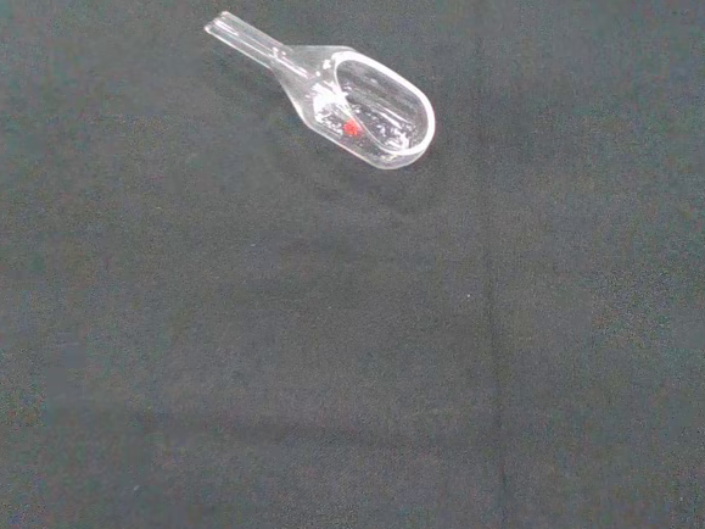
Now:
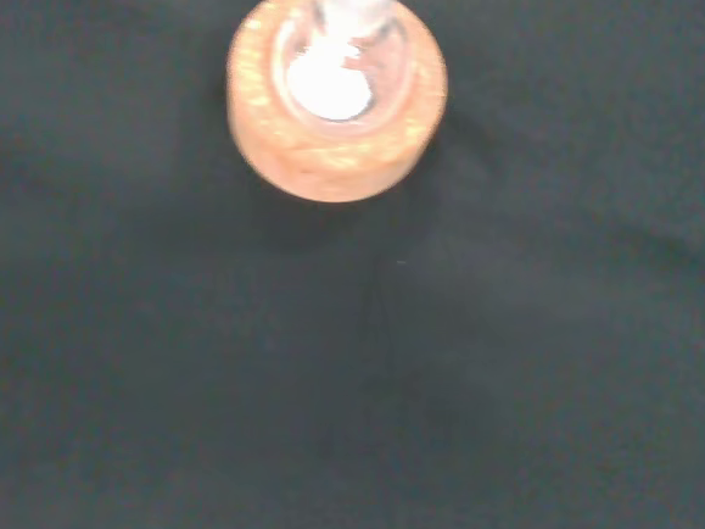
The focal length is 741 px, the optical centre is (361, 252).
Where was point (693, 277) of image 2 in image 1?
[178, 459]
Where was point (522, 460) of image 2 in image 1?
out of view
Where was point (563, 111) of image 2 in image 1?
[8, 292]
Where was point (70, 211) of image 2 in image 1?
out of view
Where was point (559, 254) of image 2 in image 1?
out of view
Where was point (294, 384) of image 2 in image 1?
out of view
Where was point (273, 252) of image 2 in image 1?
out of view
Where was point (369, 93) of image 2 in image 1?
out of view
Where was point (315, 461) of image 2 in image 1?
out of view
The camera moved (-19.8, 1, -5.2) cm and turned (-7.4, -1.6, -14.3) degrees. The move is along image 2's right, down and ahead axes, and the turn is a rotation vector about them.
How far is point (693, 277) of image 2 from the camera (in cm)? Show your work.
Same point in image 1: (178, 459)
Lens distortion: small
Without the rotation = (178, 459) rotated by (7.4, 1.6, 14.3) degrees = (171, 312)
Disparity in x = 171 - 693 = -522 px
Pixels from centre = 171 - 361 = -190 px
Depth = (focal length * move right - pixels from centre * move ahead) / disparity = (741 * (-19.8) - (-190) * (-5.2)) / (-522) = (-14671.8 - 988) / (-522) = -15659.8 / (-522) = 30.0 cm
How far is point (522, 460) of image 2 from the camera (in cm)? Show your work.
Same point in image 1: out of view, so can't triangulate
Depth ≈ 26.7 cm
